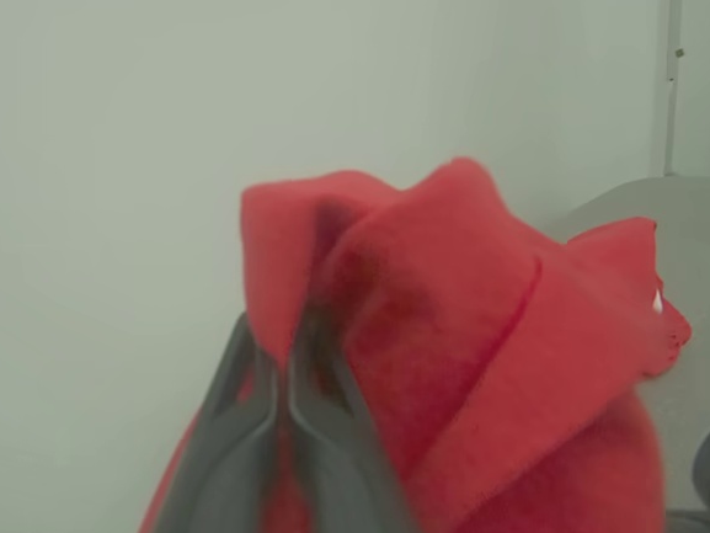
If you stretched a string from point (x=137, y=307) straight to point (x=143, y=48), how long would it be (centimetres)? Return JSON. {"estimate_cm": 26.8}
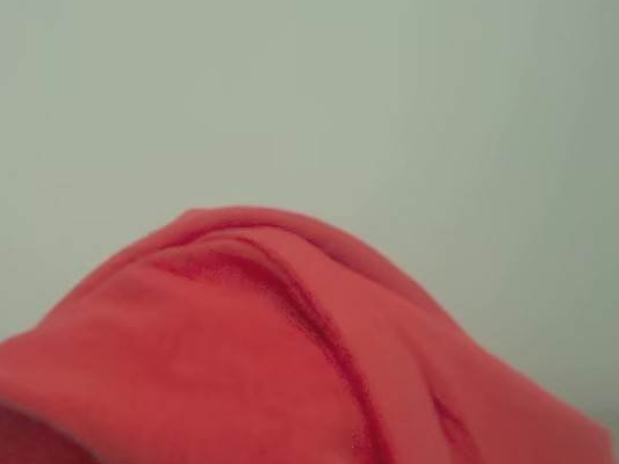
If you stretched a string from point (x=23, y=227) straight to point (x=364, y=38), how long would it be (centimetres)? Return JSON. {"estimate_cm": 44.8}
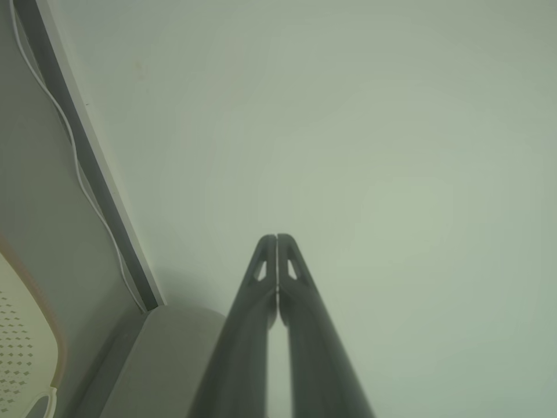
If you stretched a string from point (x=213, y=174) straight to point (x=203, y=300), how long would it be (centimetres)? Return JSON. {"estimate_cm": 42.9}
